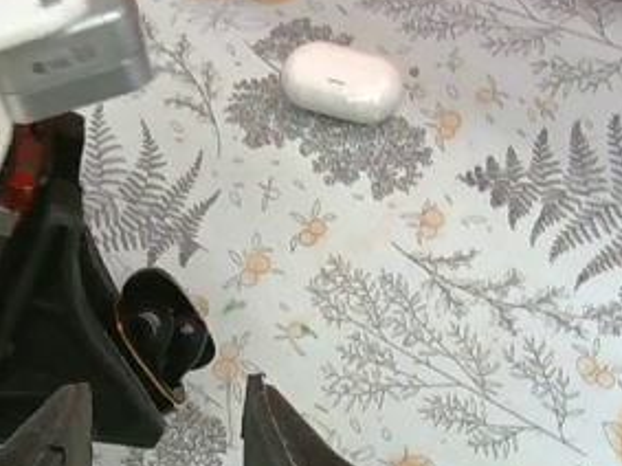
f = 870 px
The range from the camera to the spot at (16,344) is 10.9 in.
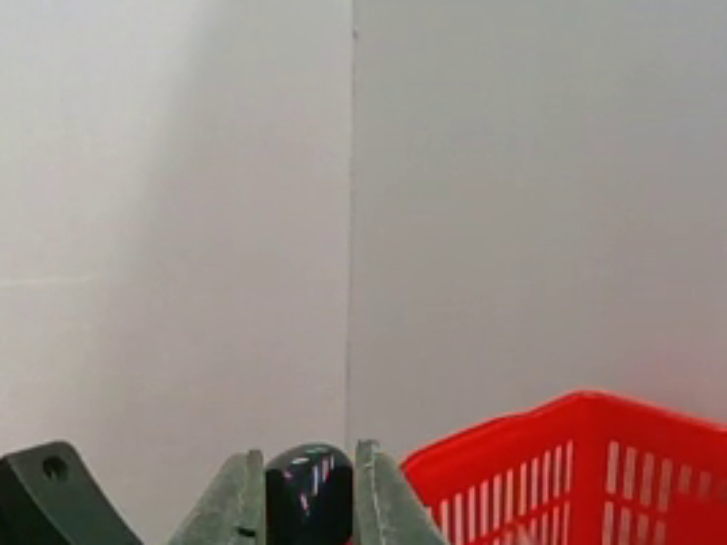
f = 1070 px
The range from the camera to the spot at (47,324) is 33.0 in.
